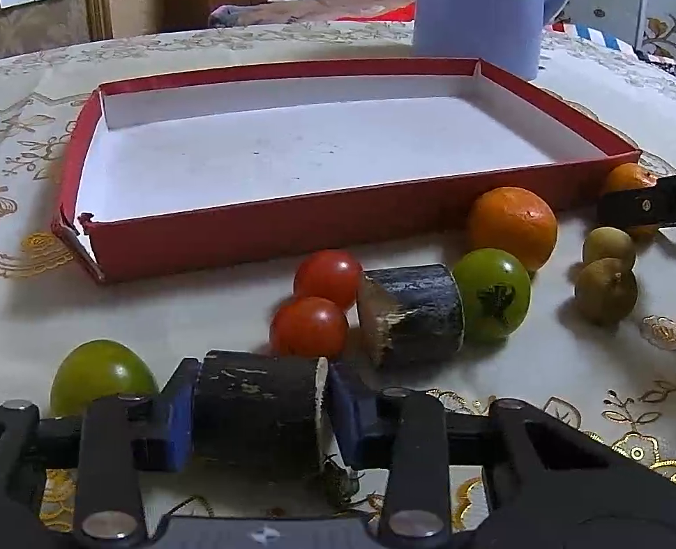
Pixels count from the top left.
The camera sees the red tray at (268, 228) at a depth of 213 millimeters.
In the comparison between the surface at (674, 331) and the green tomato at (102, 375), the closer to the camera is the green tomato at (102, 375).
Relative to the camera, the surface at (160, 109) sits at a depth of 344 millimeters.
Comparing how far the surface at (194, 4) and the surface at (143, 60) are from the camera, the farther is the surface at (194, 4).
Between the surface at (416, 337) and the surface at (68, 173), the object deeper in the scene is the surface at (68, 173).
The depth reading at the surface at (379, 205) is 226 millimeters.
